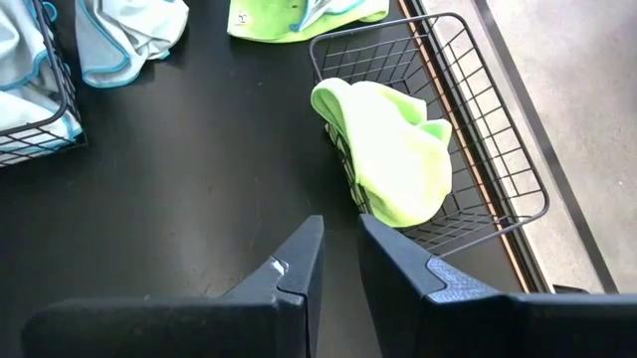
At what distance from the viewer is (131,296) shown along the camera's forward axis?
390 millimetres

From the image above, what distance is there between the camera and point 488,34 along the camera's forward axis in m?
1.752

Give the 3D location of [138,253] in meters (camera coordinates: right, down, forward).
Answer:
(-0.222, 0.095, 0.402)

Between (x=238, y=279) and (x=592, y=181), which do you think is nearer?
(x=238, y=279)

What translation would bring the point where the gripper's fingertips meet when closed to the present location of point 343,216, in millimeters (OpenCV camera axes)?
(28, 37, 352)

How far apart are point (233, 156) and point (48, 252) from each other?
24.8cm

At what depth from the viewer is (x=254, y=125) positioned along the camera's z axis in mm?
468

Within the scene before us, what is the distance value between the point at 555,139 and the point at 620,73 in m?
0.686

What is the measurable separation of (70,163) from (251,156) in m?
0.230

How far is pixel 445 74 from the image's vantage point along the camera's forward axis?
533 mm

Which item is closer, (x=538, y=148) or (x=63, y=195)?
(x=63, y=195)

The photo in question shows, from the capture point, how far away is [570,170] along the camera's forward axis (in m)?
1.618

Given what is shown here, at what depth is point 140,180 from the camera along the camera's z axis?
0.423 meters

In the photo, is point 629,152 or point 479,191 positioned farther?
point 629,152

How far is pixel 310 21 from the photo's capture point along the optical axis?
0.486 m

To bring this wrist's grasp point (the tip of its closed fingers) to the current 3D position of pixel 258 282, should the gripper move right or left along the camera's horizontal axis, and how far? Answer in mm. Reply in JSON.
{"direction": "left", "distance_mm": 22}

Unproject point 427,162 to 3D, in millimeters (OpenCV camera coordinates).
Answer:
(138, -19, 402)

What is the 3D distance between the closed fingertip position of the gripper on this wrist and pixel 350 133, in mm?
210

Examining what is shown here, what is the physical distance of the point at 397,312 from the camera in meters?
0.070

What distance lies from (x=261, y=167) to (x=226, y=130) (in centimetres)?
7.3

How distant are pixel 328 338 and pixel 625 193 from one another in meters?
1.995

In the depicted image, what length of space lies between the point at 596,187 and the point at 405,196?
1809mm

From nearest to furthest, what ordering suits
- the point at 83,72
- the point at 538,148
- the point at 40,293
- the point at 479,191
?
the point at 40,293, the point at 83,72, the point at 479,191, the point at 538,148

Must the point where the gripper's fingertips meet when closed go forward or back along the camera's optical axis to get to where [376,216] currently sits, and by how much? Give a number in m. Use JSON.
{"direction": "forward", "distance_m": 0.290}

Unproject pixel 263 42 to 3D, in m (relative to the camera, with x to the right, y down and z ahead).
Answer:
(-0.083, -0.211, 0.504)

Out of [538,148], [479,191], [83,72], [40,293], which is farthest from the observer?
[538,148]

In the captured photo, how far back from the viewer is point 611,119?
5.736ft
